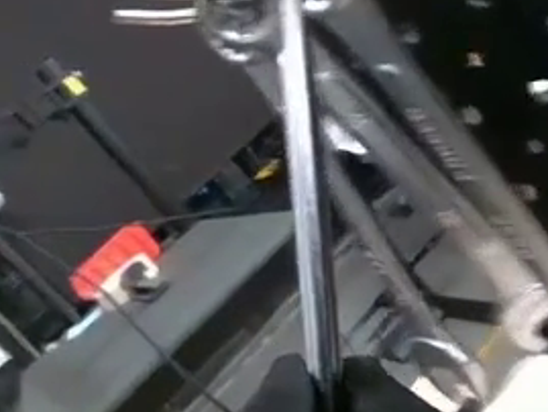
Prompt: From this vantage point, how far off is the point at (216,286)? (in metres) Just the number.
Response: 0.85

Prompt: i need the depth for the point at (212,78)
(in metres) Just the number.
Response: 3.30

Prompt: If I'm looking through this camera, how far away is the point at (108,207)? (in metres) Just the number.
Response: 2.77

Prompt: Checking: how far is the point at (60,107) from my camera right now? (in metres) Just the number.
Response: 1.18

Prompt: Can you measure the point at (108,207) to the point at (216,286)? (in metres) Just the number.
Response: 2.01

